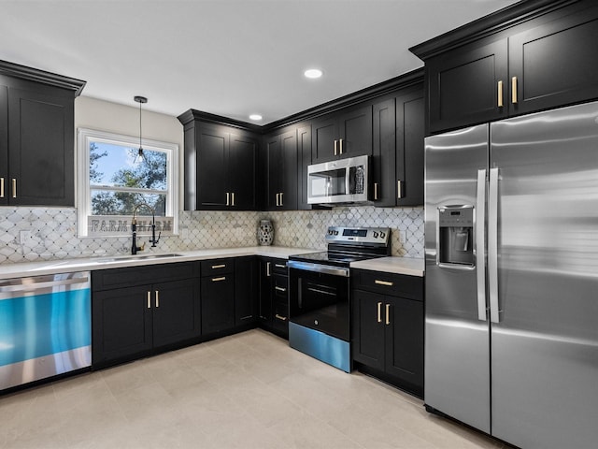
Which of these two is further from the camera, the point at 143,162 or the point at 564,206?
the point at 143,162

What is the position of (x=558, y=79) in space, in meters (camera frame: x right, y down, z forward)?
(1.38, -0.77, 1.77)

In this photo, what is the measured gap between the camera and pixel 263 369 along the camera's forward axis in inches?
117

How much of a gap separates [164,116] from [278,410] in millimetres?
3372

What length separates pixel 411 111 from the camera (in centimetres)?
284

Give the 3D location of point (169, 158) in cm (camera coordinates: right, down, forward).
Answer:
(-157, -80, 403)

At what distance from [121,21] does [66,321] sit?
2.32 metres

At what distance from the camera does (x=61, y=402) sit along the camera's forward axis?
2.43 meters

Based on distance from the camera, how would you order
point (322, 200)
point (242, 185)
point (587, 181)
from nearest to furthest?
point (587, 181) → point (322, 200) → point (242, 185)

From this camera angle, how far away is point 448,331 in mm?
2178

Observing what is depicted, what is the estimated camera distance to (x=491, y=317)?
1967mm

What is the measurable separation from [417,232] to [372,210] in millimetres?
580

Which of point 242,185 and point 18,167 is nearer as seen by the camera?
point 18,167

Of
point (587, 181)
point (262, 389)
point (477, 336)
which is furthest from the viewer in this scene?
point (262, 389)

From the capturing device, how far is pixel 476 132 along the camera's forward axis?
204 centimetres

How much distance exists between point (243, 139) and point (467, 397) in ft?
11.8

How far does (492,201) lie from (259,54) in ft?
6.26

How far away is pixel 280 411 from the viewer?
7.64 ft

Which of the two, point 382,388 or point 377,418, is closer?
point 377,418

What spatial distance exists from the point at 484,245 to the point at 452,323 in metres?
0.55

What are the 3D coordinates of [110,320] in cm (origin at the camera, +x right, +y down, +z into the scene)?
(-168, 86, 297)

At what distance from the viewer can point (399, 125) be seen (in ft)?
9.62

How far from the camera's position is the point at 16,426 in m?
2.15
